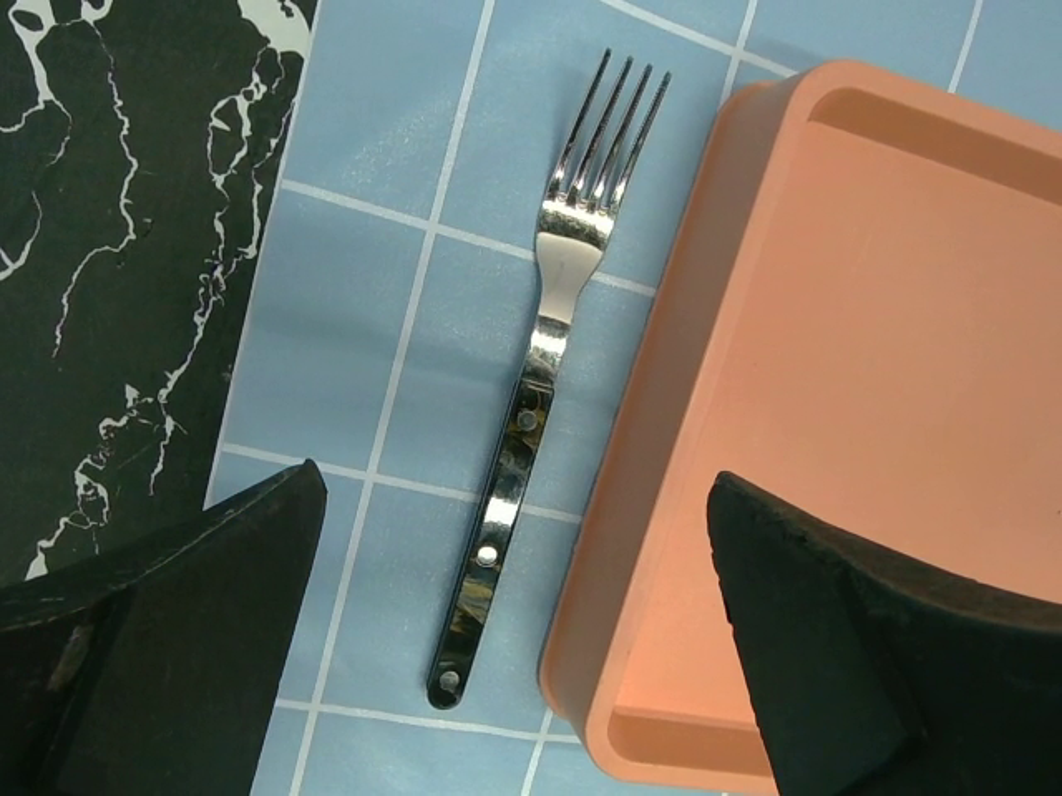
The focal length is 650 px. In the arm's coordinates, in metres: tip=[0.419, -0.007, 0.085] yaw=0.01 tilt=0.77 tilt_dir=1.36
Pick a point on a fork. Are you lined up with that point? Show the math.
Fork: at (584, 194)
Where the gripper would land if it went straight down: (473, 435)
Error right in the image ≈ 0.036 m
Error up in the image ≈ 0.077 m
Image right, in the arm's axes = (cos(yaw), sin(yaw)) = (cos(0.01), sin(0.01)) = (1.000, 0.010)
Image up, in the arm's axes = (-sin(yaw), cos(yaw)) = (-0.010, 1.000)
Move = error right · image right + error up · image up = 0.036 · (1.000, 0.010) + 0.077 · (-0.010, 1.000) = (0.035, 0.077) m
Goal = tip + move = (0.419, -0.007) + (0.035, 0.077) = (0.454, 0.070) m
Length of the move = √(0.035² + 0.077²) = 0.085 m
Lined up (within 0.02 m)? 0.085 ≥ 0.02, so no
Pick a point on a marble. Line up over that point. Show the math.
Marble: at (145, 111)
Where the gripper would land if it went straight down: (473, 435)
Error right in the image ≈ -0.093 m
Error up in the image ≈ 0.096 m
Image right, in the arm's axes = (cos(yaw), sin(yaw)) = (cos(0.01), sin(0.01)) = (1.000, 0.010)
Image up, in the arm's axes = (-sin(yaw), cos(yaw)) = (-0.010, 1.000)
Move = error right · image right + error up · image up = -0.093 · (1.000, 0.010) + 0.096 · (-0.010, 1.000) = (-0.094, 0.095) m
Goal = tip + move = (0.419, -0.007) + (-0.094, 0.095) = (0.325, 0.088) m
Length of the move = √((-0.094)² + 0.095²) = 0.134 m
Lined up already (within 0.02 m)? 0.134 ≥ 0.02, so no
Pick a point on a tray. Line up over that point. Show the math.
Tray: at (853, 340)
Where the gripper would land if it went straight down: (473, 435)
Error right in the image ≈ 0.127 m
Error up in the image ≈ 0.031 m
Image right, in the arm's axes = (cos(yaw), sin(yaw)) = (cos(0.01), sin(0.01)) = (1.000, 0.010)
Image up, in the arm's axes = (-sin(yaw), cos(yaw)) = (-0.010, 1.000)
Move = error right · image right + error up · image up = 0.127 · (1.000, 0.010) + 0.031 · (-0.010, 1.000) = (0.127, 0.032) m
Goal = tip + move = (0.419, -0.007) + (0.127, 0.032) = (0.546, 0.025) m
Length of the move = √(0.127² + 0.032²) = 0.131 m
Lined up already (within 0.02 m)? 0.131 ≥ 0.02, so no
